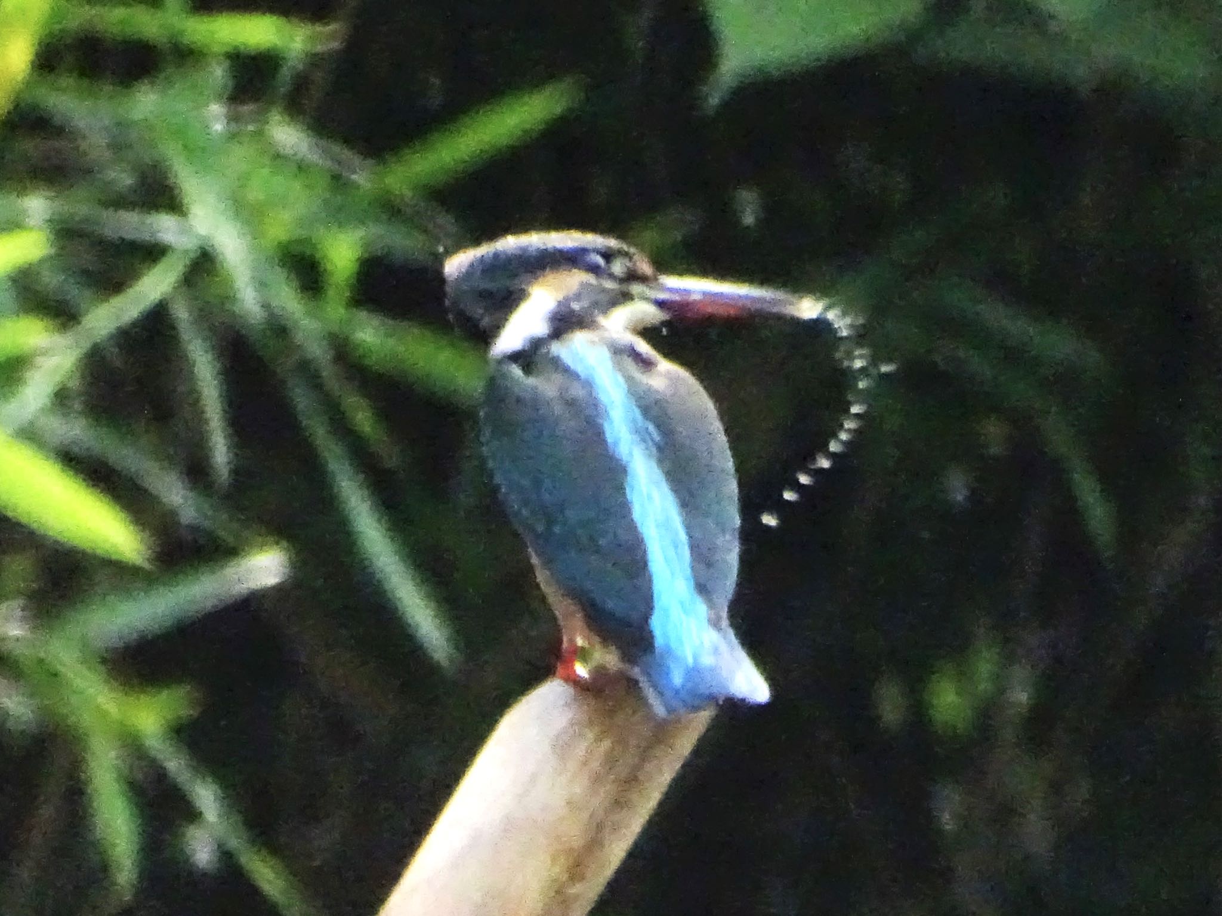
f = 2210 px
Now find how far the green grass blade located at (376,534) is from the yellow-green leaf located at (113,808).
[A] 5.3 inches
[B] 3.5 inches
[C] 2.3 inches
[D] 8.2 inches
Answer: B
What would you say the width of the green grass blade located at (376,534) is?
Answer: 0.3 inches
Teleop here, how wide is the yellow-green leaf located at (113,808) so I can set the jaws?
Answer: 0.4 inches
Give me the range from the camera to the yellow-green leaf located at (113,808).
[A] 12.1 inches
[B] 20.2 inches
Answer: B
